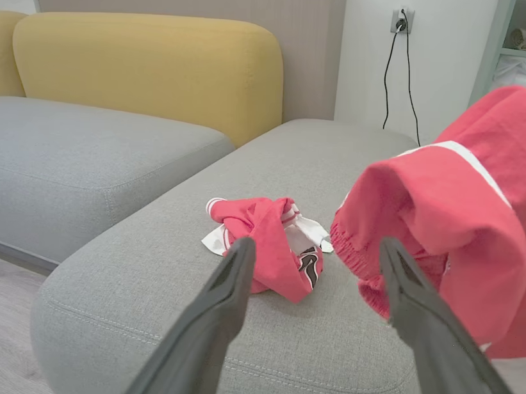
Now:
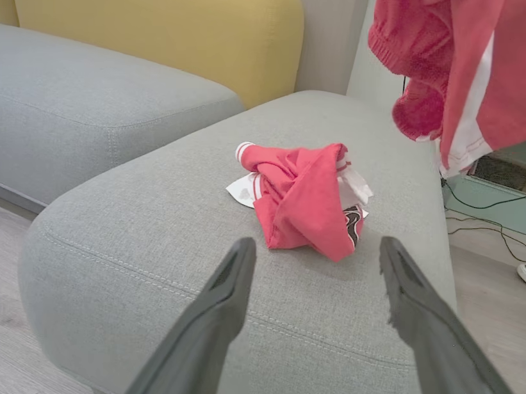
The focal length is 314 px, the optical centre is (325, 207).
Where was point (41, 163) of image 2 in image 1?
[50, 227]
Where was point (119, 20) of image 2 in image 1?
[112, 80]
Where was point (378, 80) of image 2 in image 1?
[362, 100]
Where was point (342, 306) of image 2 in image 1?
[304, 343]
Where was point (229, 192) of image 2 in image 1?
[204, 244]
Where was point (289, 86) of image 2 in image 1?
[277, 118]
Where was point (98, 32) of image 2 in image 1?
[95, 92]
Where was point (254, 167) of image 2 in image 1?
[222, 221]
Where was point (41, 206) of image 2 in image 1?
[53, 264]
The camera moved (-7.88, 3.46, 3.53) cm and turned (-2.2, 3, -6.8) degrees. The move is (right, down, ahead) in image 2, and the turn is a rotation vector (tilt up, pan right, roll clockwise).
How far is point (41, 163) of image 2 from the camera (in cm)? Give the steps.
Match in image 1: (50, 227)
Lens distortion: too large to triangulate
Depth ≈ 64.2 cm
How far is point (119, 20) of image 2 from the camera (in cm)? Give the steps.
Match in image 1: (112, 80)
Lens distortion: too large to triangulate
Depth ≈ 108.3 cm
